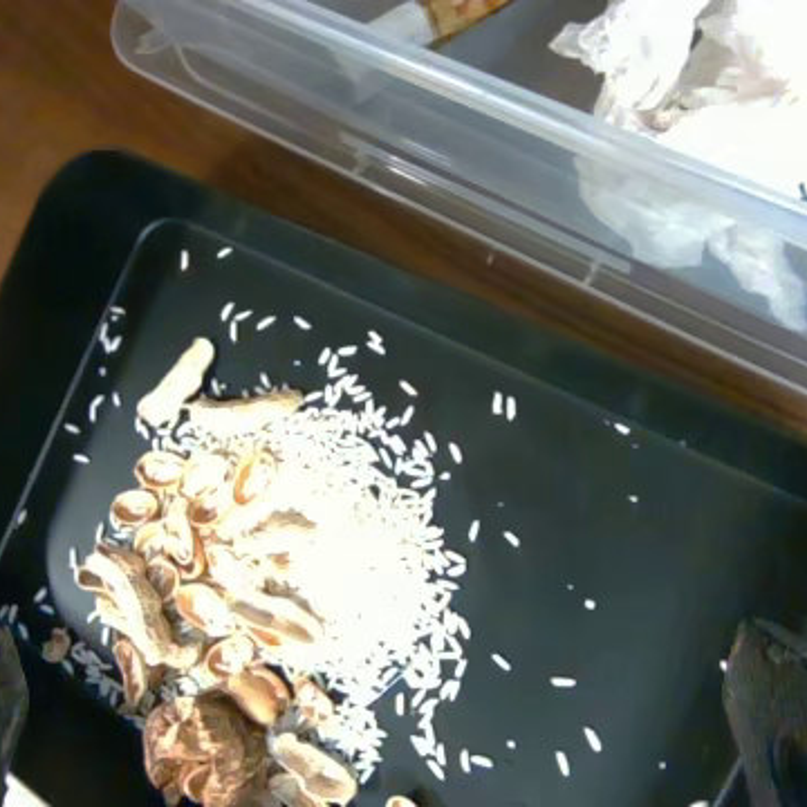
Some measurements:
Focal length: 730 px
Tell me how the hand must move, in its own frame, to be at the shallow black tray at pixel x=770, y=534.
106 mm to the right, then 45 mm down, then 91 mm forward
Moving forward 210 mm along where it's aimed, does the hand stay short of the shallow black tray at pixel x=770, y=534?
no
